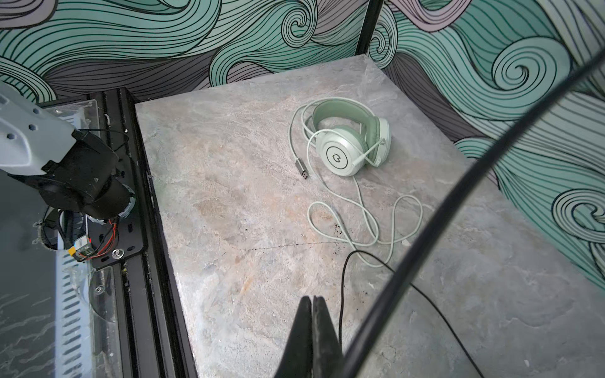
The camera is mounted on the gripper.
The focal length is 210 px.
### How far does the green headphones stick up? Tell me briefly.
It's 12.1 centimetres tall.

